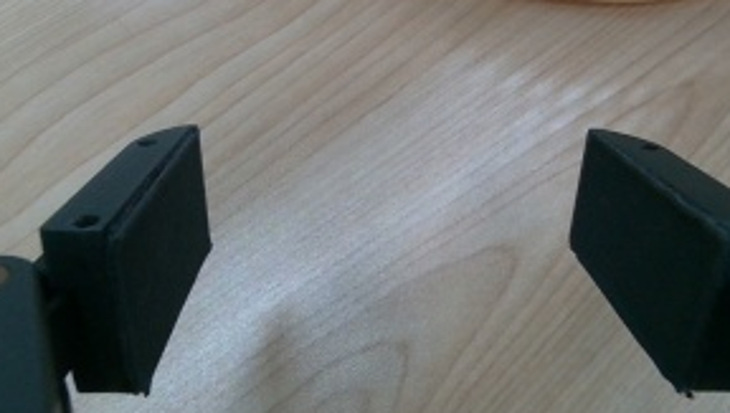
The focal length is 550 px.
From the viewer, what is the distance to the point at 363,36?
175 millimetres

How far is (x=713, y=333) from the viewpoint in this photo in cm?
7.5

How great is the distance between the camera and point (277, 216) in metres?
0.148

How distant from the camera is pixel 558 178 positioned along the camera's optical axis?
151mm

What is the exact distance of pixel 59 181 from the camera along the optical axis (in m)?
0.154

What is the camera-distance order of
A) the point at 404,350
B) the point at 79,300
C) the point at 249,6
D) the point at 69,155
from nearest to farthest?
1. the point at 79,300
2. the point at 404,350
3. the point at 69,155
4. the point at 249,6

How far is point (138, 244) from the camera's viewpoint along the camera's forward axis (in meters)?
0.077

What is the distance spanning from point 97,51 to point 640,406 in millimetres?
183

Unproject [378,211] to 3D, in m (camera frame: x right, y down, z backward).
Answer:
(0.004, 0.001, -0.148)

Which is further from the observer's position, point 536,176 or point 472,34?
point 472,34

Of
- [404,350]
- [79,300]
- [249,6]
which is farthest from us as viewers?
[249,6]

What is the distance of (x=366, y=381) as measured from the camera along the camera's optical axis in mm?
129

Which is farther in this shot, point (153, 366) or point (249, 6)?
point (249, 6)

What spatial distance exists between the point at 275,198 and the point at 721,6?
157mm

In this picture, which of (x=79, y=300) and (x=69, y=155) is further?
(x=69, y=155)

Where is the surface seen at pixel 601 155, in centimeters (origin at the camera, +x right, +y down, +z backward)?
(4.2, -0.9, -9.6)

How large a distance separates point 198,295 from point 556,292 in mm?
89

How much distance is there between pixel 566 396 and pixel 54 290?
4.22 inches

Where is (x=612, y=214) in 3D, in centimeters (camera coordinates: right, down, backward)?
(4.2, 0.1, -9.4)

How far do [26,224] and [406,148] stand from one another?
0.107 m

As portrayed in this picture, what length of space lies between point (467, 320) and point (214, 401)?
6.2 cm

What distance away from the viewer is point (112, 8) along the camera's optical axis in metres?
0.183

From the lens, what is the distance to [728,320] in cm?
7.4
